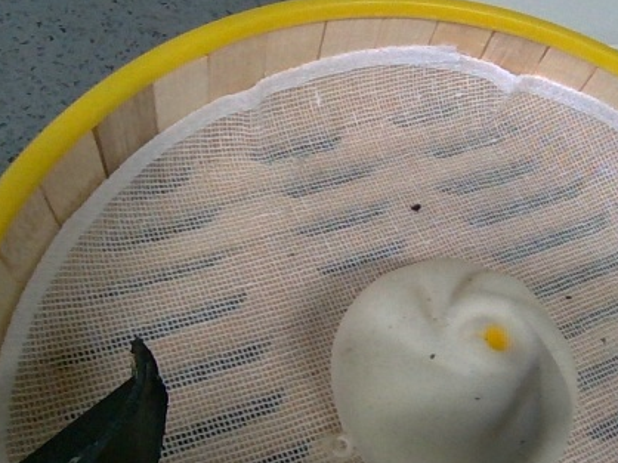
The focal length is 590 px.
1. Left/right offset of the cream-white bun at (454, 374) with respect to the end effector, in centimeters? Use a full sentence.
The side-to-side move that centers the gripper on the cream-white bun at (454, 374) is 1.2 cm right.
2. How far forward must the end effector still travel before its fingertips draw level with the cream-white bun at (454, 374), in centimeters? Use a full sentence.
Depth-wise, along the approach, the cream-white bun at (454, 374) lies in front of the fingers by 1.3 cm.
